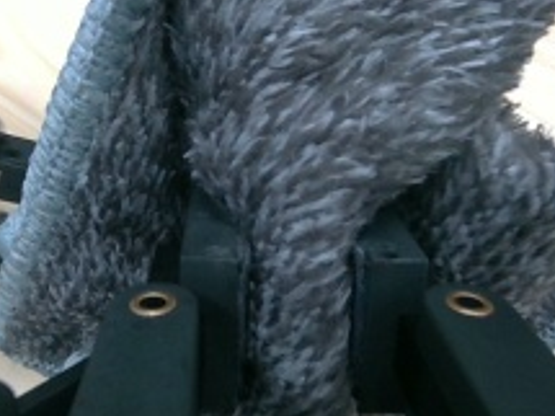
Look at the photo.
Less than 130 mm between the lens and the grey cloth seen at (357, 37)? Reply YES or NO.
YES.
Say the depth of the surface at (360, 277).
Somewhere near 3 in.
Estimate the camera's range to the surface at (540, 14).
Its depth is about 3 in.
